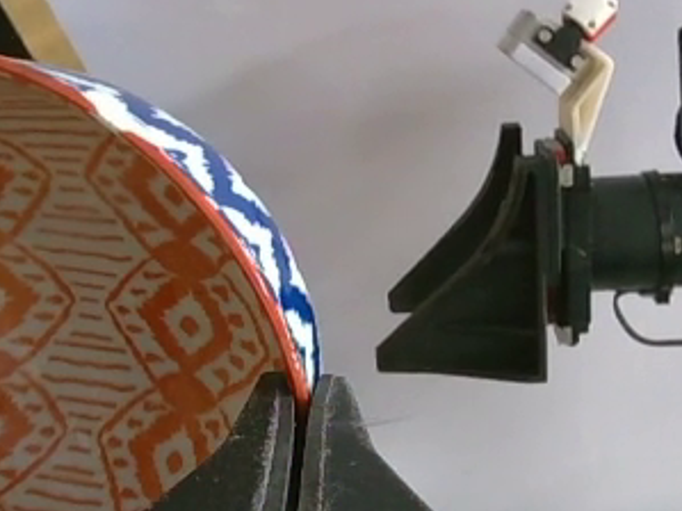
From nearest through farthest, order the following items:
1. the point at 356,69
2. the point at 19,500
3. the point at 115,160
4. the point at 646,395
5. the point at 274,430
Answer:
the point at 274,430, the point at 115,160, the point at 19,500, the point at 356,69, the point at 646,395

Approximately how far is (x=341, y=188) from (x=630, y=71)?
212 mm

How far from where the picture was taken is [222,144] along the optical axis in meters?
0.635

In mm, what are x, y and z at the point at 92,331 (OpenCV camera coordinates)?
(-50, 15, 179)

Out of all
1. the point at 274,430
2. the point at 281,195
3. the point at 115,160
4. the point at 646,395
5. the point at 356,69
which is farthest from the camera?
the point at 646,395

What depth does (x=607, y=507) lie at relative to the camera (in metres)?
0.760

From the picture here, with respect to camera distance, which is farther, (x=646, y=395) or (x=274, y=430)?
(x=646, y=395)

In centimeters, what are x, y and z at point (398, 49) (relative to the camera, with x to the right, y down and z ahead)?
(3.8, -13.6, 59.3)

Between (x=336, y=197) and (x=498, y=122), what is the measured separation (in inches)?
4.98

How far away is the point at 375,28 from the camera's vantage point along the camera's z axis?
0.587 m

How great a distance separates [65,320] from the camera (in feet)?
0.587

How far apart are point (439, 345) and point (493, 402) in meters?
0.324

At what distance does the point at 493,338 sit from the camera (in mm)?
413

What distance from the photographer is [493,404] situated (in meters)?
0.724

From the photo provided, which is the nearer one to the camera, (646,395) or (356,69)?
(356,69)

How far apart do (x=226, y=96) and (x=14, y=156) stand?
0.465 meters

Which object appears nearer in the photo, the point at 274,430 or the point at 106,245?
the point at 274,430

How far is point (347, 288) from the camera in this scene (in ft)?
2.247

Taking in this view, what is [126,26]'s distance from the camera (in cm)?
59.5

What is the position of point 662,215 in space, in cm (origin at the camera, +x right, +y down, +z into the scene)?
(15.0, -1.8, 41.4)

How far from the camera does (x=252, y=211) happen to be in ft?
0.454

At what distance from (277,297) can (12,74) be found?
52 mm
